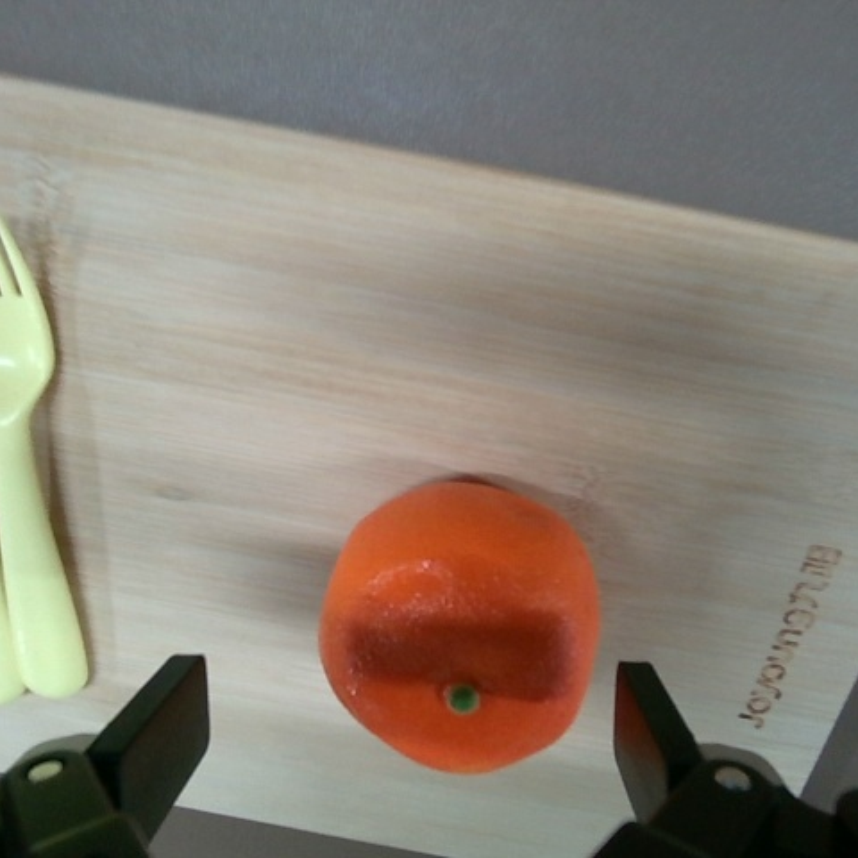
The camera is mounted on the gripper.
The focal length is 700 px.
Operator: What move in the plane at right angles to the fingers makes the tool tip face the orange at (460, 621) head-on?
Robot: 1.1cm right; 1.9cm up.
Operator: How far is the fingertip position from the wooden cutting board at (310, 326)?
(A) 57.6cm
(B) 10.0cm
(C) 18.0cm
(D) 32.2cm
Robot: B
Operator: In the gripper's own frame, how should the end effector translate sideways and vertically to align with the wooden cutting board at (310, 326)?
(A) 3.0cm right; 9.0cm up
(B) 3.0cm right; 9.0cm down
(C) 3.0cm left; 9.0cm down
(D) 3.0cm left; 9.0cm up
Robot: D
